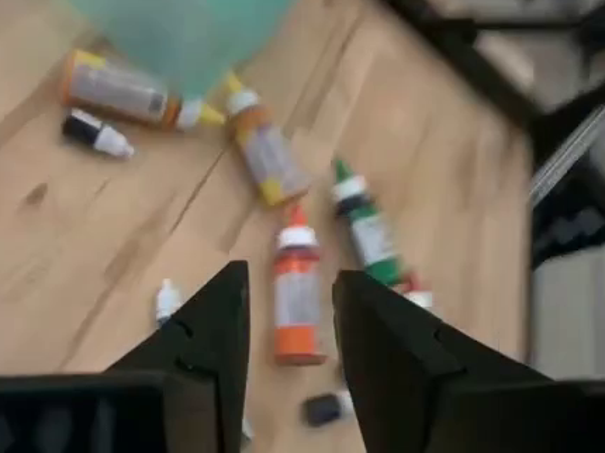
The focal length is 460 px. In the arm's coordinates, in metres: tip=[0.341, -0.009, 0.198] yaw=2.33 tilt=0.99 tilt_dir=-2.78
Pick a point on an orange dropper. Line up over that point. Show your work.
Orange dropper: pixel (293, 315)
Spot straight below the gripper: (101, 391)
Offset right in the picture: about 0.114 m
Offset up in the picture: about 0.052 m
Picture right, in the arm's axes = (cos(yaw), sin(yaw)) = (cos(2.33), sin(2.33)) = (-0.688, 0.725)
Picture up, in the arm's axes = (-sin(yaw), cos(yaw)) = (-0.725, -0.688)
Move = offset right * picture right + offset up * picture up = 0.114 * (-0.688, 0.725) + 0.052 * (-0.725, -0.688) = (-0.116, 0.047) m
Goal = tip + move = (0.341, -0.009) + (-0.116, 0.047) = (0.225, 0.038) m
Length of the move = sqrt((-0.116)^2 + 0.047^2) = 0.125 m
Already lined up (within 0.02 m)? 0.125 >= 0.02, so no
